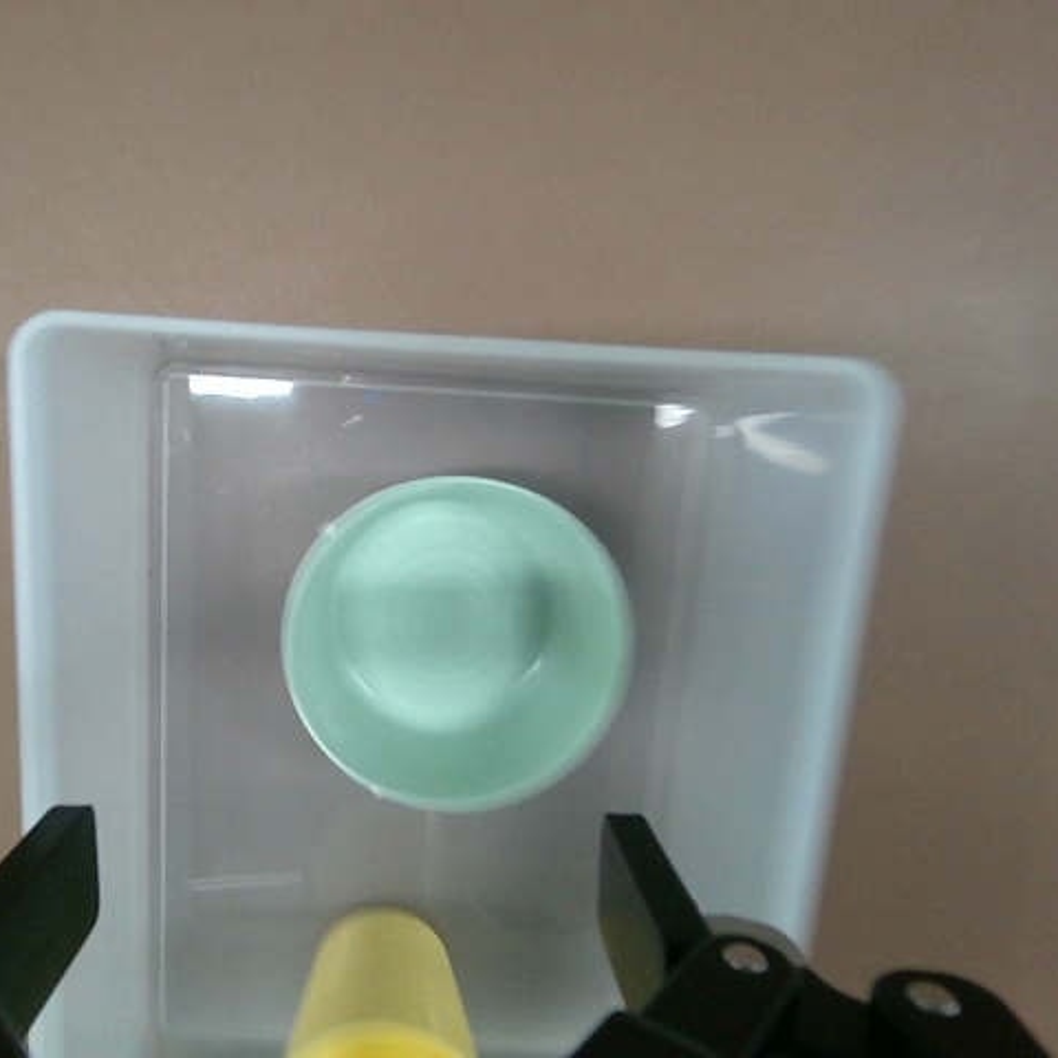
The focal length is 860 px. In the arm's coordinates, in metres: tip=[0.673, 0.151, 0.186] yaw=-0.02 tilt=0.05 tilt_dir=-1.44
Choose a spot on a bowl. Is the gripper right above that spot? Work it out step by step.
Bowl: at (455, 640)
Going straight down, the gripper lands at: (377, 630)
Gap right in the image ~ 0.031 m
Gap up in the image ~ -0.004 m
Image right, in the arm's axes = (cos(yaw), sin(yaw)) = (cos(-0.02), sin(-0.02)) = (1.000, -0.020)
Image up, in the arm's axes = (-sin(yaw), cos(yaw)) = (0.020, 1.000)
Move = gap right * image right + gap up * image up = 0.031 * (1.000, -0.020) + (-0.004) * (0.020, 1.000) = (0.031, -0.005) m
Target = tip + move = (0.673, 0.151) + (0.031, -0.005) = (0.704, 0.146) m
Distance to move = sqrt(0.031**2 + (-0.005)**2) = 0.031 m
Lined up (within 0.02 m)? 0.031 >= 0.02, so no
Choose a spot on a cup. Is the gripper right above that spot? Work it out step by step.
Cup: at (384, 981)
Going straight down, the gripper lands at: (377, 630)
Gap right in the image ~ 0.000 m
Gap up in the image ~ -0.121 m
Image right, in the arm's axes = (cos(yaw), sin(yaw)) = (cos(-0.02), sin(-0.02)) = (1.000, -0.020)
Image up, in the arm's axes = (-sin(yaw), cos(yaw)) = (0.020, 1.000)
Move = gap right * image right + gap up * image up = 0.000 * (1.000, -0.020) + (-0.121) * (0.020, 1.000) = (-0.002, -0.121) m
Target = tip + move = (0.673, 0.151) + (-0.002, -0.121) = (0.671, 0.030) m
Distance to move = sqrt((-0.002)**2 + (-0.121)**2) = 0.121 m
Lined up (within 0.02 m)? 0.121 >= 0.02, so no
